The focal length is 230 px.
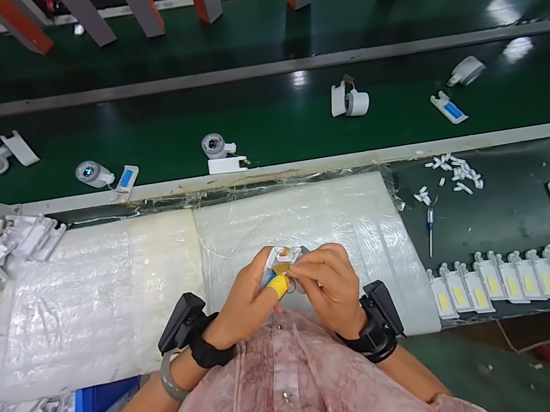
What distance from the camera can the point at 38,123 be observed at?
2.304 feet

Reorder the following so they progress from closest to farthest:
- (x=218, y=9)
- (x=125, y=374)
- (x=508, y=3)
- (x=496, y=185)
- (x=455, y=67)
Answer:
(x=125, y=374)
(x=496, y=185)
(x=455, y=67)
(x=218, y=9)
(x=508, y=3)

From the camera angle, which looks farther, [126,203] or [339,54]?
[339,54]

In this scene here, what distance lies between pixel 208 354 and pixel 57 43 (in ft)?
3.79

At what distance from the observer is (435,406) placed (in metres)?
0.29

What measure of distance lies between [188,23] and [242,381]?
1065 millimetres

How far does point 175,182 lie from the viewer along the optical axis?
0.63 meters

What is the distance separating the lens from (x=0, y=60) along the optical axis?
0.86 meters

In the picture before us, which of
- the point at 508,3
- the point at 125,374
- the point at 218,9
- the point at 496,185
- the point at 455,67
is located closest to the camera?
the point at 125,374

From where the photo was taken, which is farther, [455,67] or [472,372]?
[472,372]

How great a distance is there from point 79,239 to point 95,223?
5.3 centimetres

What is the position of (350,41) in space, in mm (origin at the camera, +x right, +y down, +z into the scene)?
(289, -632, 894)

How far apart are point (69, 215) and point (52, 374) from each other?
358 millimetres

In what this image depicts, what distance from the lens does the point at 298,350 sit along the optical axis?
0.29m

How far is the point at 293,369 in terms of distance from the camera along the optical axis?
265mm

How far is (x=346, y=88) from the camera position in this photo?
659 millimetres

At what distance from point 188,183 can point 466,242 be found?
711 mm

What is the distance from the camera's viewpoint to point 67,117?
717mm

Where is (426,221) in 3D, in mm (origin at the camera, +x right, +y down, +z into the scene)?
(375, 38, 574)

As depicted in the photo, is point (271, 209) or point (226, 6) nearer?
point (271, 209)

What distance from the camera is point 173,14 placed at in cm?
82.1

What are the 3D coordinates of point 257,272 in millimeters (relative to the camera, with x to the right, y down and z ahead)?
(-22, 84, 293)

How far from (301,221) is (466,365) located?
128.2 centimetres
